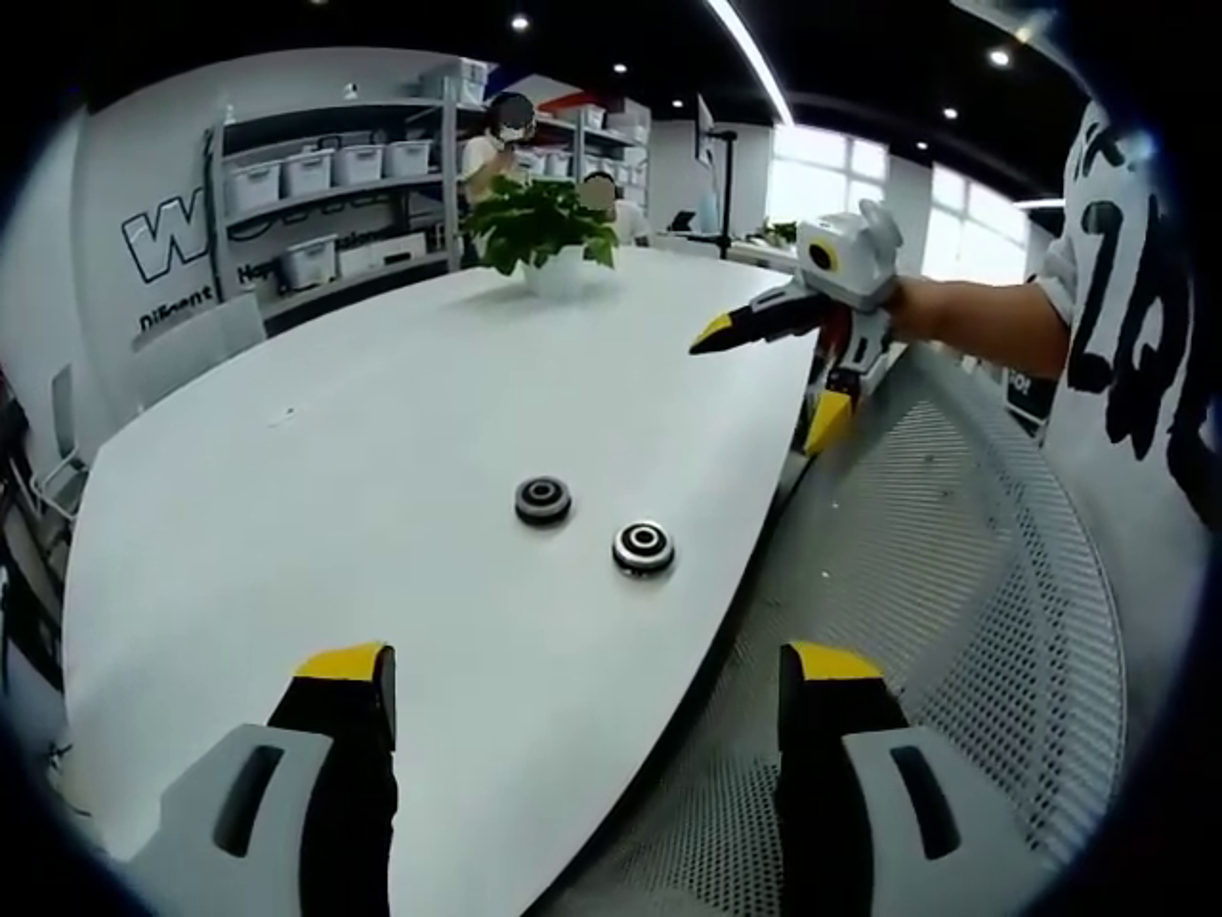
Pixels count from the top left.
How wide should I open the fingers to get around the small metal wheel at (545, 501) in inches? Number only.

1.7

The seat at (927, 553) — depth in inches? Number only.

6.5

